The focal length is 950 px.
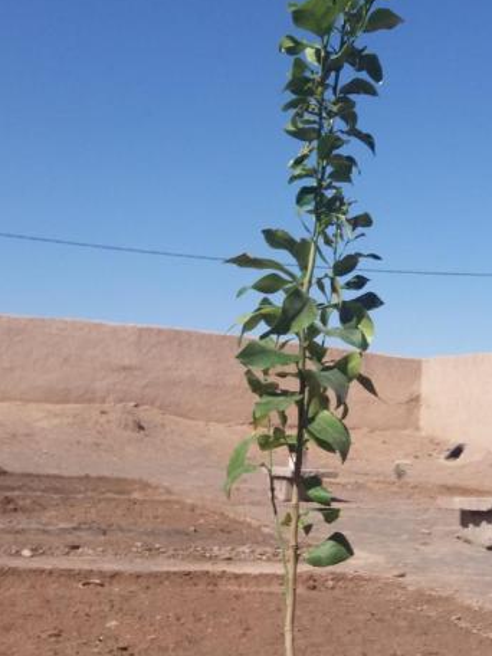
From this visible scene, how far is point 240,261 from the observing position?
90.9 inches

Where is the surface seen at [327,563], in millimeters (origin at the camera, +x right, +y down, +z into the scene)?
(196, 570, 2259)

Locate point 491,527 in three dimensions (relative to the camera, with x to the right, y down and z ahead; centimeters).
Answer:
(258, 210, 972)

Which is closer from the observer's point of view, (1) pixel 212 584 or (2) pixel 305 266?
(2) pixel 305 266

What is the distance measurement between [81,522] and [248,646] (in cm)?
494

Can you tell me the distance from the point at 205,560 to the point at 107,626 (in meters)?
2.73

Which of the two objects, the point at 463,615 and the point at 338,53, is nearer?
the point at 338,53

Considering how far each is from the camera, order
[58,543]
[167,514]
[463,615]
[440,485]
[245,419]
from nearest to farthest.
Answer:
1. [463,615]
2. [58,543]
3. [167,514]
4. [440,485]
5. [245,419]

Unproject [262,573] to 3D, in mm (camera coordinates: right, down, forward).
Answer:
(125, 1860, 7103)

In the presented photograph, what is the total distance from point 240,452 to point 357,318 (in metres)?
0.43

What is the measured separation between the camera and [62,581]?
6166 millimetres

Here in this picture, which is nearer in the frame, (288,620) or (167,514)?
(288,620)

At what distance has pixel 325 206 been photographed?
2.38 m

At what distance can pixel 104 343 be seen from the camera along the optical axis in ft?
76.0

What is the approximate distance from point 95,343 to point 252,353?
21.2 meters

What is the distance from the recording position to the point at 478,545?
31.9 feet

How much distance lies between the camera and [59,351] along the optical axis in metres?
22.7

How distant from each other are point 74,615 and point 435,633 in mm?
2021

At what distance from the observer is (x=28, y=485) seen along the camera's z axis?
12459mm

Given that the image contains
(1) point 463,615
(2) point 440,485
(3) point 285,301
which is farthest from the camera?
(2) point 440,485

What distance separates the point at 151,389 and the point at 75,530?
581 inches

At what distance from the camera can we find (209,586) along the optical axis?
6.42 meters

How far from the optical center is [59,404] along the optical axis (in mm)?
22260
